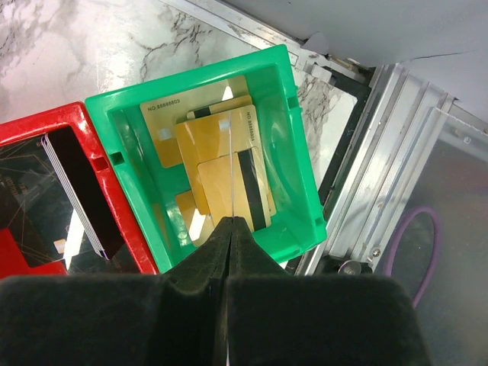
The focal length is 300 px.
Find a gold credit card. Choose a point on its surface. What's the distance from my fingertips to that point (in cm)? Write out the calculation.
Where the fingertips would meet: pixel (233, 224), depth ≈ 14.9 cm
Gold credit card: pixel (249, 198), depth ≈ 27.6 cm
Forward = object depth - fingertip depth = 27.6 - 14.9 = 12.7 cm
Right of the fingertips ≈ 0.9 cm
Down from the fingertips ≈ -0.7 cm
Distance = √(forward² + right² + down²) = √(12.7² + 0.9² + (-0.7)²) = 12.8 cm
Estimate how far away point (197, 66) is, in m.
0.242
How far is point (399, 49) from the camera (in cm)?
25.2
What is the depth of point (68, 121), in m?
0.159
